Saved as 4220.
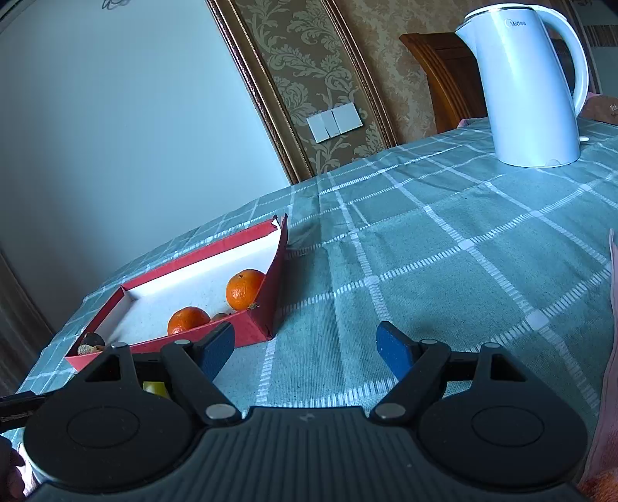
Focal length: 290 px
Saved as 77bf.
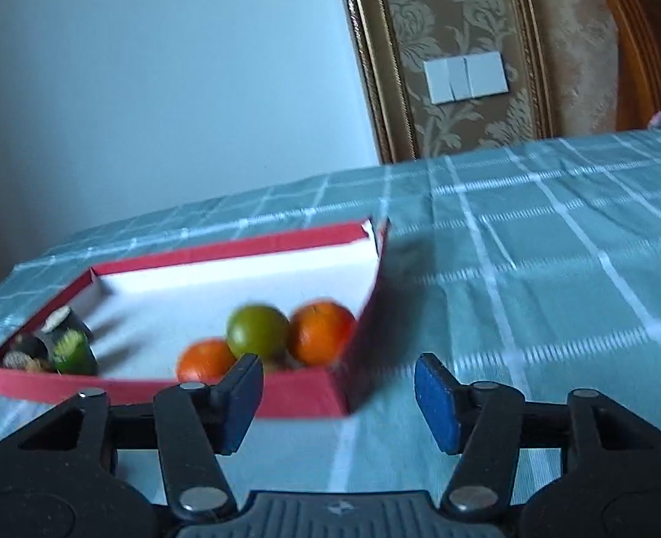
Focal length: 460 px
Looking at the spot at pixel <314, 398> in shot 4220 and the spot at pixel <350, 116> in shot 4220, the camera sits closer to the spot at pixel <314, 398> in shot 4220.
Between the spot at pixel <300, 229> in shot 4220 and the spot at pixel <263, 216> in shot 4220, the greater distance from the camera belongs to the spot at pixel <263, 216> in shot 4220.
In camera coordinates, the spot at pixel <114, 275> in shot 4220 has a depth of 0.712 m.
